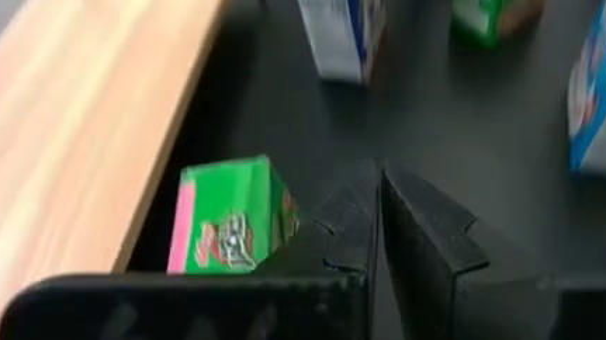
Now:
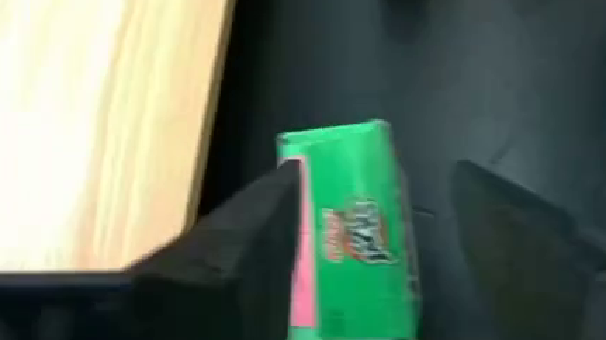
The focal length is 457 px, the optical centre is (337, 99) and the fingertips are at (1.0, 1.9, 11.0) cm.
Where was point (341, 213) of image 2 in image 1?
[217, 225]
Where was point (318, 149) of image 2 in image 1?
[208, 176]
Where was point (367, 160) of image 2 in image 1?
[250, 186]
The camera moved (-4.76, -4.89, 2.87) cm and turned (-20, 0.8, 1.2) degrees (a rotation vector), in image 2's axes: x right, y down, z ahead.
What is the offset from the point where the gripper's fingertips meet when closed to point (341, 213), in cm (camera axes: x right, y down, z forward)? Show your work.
Match in image 1: (217, 225)
Lens distortion: small
Without the rotation = (217, 225) rotated by (20, -0.8, -1.2) degrees = (215, 65)
Shift in y = 65 - 213 = -148 px
Pixels from centre = 65 - 99 = -34 px
Depth = (focal length · move down - pixels from centre · move ahead) / shift = (457 · (-4.89) - (-34) · 2.87) / (-148) = (-2234.73 - (-97.58)) / (-148) = -2137.15 / (-148) = 14.4 cm
Right of the camera = (x - centre x) · depth / focal length = (341 - 337) · 14.4 / 457 = 0.1 cm
Down from the camera = (y - centre y) · depth / focal length = (213 - 99) · 14.4 / 457 = 3.6 cm
From the fingertips = (right, down, depth) - fingertips = (0.1, 3.6, 14.4) - (1.0, 1.9, 11.0) = (-0.9, 1.7, 3.4) cm
Between the fingers? no
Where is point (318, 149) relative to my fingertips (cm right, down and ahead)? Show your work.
Match in image 1: (208, 176)
Lens distortion: small
Without the rotation = (208, 176) rotated by (20, -0.8, -1.2) degrees = (201, 18)
Shift in y = 18 - 149 = -131 px
Pixels from centre = 18 - 99 = -81 px
Depth = (focal length · move down - pixels from centre · move ahead) / shift = (457 · (-4.89) - (-81) · 2.87) / (-131) = (-2234.73 - (-232.47)) / (-131) = -2002.26 / (-131) = 15.3 cm
Right of the camera = (x - centre x) · depth / focal length = (318 - 337) · 15.3 / 457 = -0.6 cm
Down from the camera = (y - centre y) · depth / focal length = (149 - 99) · 15.3 / 457 = 1.7 cm
From the fingertips = (right, down, depth) - fingertips = (-0.6, 1.7, 15.3) - (1.0, 1.9, 11.0) = (-1.6, -0.2, 4.3) cm
Between the fingers? no
